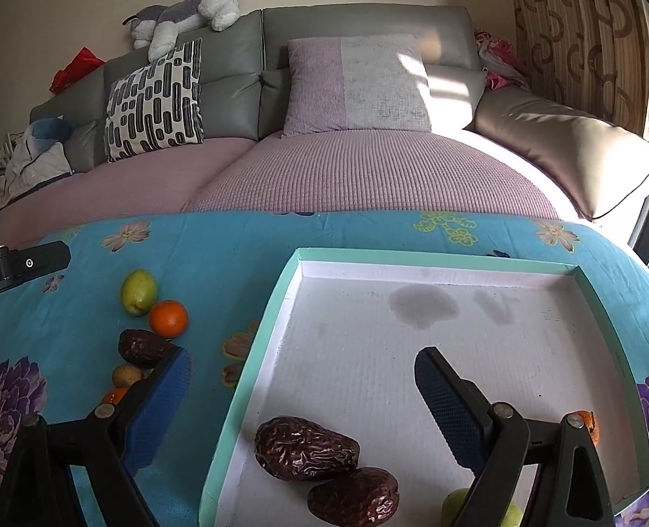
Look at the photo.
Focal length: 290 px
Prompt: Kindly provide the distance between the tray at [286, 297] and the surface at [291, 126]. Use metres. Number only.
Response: 0.584

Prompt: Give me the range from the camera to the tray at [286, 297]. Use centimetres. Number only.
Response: 23.7

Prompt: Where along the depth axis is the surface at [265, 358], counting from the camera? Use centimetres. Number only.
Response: 19.0

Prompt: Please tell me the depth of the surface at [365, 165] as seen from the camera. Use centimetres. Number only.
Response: 47.1

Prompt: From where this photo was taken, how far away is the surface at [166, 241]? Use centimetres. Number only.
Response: 33.9

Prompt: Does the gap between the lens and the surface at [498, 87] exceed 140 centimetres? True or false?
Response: False.

